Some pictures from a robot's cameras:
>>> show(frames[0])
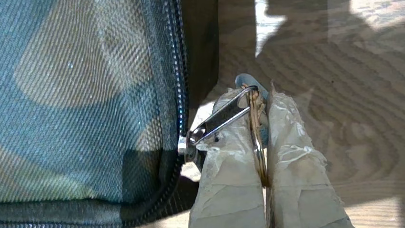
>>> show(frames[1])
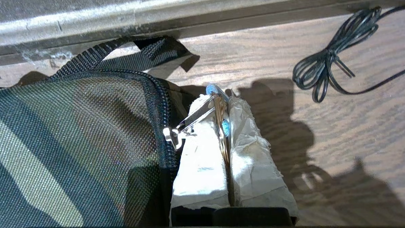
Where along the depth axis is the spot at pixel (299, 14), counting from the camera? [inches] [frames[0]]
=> 9.7 inches, roughly.
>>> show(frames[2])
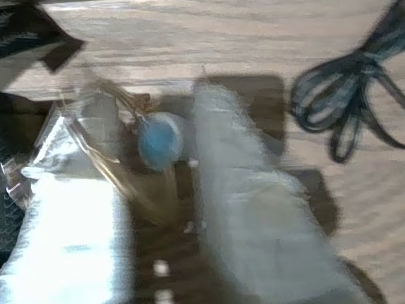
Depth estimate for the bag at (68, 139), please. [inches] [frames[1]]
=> Close to 4.5 inches.
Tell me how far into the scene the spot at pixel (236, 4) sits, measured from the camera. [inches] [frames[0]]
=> It's about 9.8 inches away.
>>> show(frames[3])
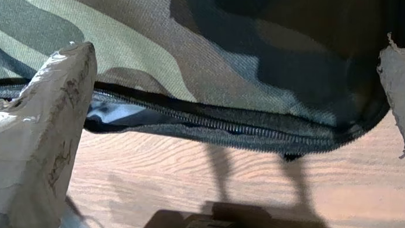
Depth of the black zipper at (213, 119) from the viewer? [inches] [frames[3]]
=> I'd say 7.9 inches.
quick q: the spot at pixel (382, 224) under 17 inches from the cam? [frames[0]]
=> yes
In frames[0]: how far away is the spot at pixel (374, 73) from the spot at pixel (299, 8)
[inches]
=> 3.4 inches or so.
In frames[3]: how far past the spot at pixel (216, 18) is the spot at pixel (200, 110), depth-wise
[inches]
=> Just about 1.4 inches.
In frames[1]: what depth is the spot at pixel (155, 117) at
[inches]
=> Somewhere near 4.1 inches.
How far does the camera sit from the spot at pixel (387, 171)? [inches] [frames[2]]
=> Estimated at 12.1 inches.
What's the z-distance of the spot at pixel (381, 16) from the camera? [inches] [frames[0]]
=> Maybe 9.4 inches.
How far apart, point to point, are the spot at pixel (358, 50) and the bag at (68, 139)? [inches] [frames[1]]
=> approx 12.1 inches
